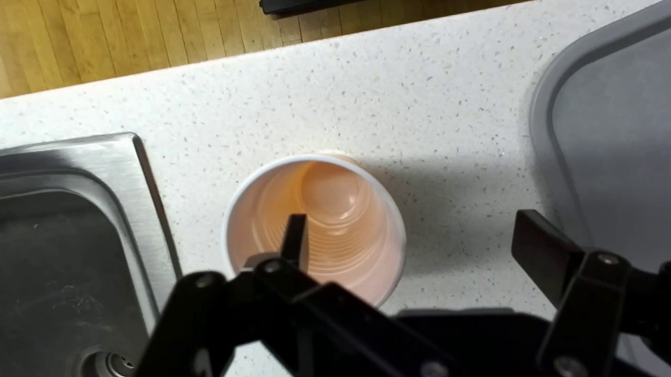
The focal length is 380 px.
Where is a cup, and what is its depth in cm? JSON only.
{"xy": [315, 185], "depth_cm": 28.5}
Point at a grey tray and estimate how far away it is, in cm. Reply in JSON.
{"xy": [599, 122], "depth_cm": 27.5}
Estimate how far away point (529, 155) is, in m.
0.287
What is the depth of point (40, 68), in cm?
119.9
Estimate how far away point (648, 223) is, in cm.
28.8
